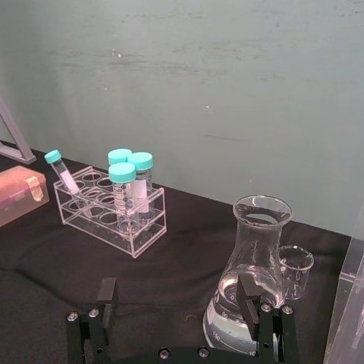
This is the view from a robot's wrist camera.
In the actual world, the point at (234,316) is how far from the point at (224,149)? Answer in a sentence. The real-world distance between the point at (234,316) and the point at (224,149) is approximately 69 cm.
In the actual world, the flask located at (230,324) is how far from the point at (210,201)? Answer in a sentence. The real-world distance between the flask located at (230,324) and the point at (210,201) is approximately 30 cm.
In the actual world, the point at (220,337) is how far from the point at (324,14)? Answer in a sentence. The real-world distance between the point at (220,337) and the point at (324,14) is approximately 66 cm.
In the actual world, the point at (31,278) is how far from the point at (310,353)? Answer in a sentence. The real-world distance between the point at (31,278) and the point at (310,353) is approximately 32 cm.
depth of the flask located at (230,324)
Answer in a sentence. The camera sees the flask located at (230,324) at a depth of 24 cm.
